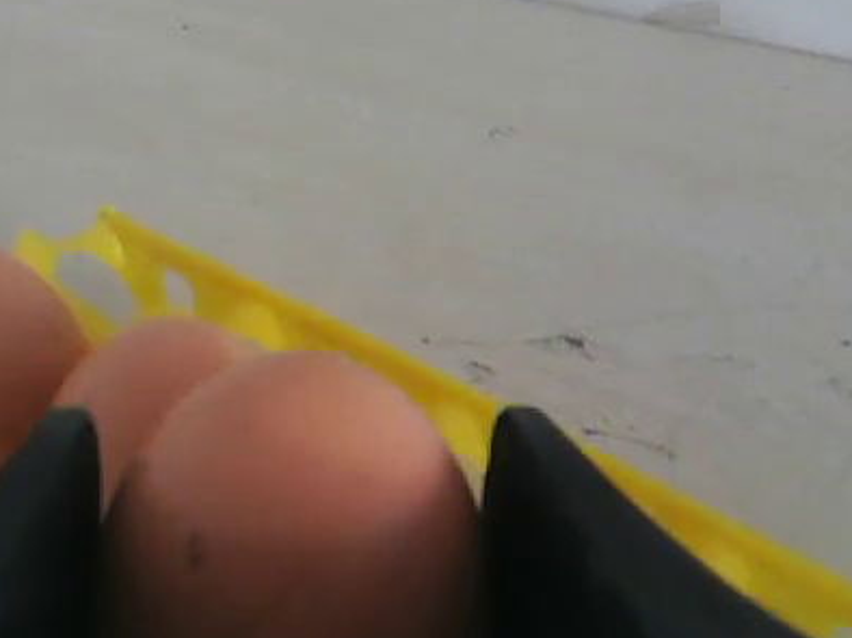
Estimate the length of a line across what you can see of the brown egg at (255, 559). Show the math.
Physical size ~ 3.6 cm
Opposite edges: (104, 559), (478, 559)
Apparent size = 478 - 104 = 374 px
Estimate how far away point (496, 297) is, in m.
0.25
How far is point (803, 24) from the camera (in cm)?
29.3
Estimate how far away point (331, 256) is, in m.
0.27
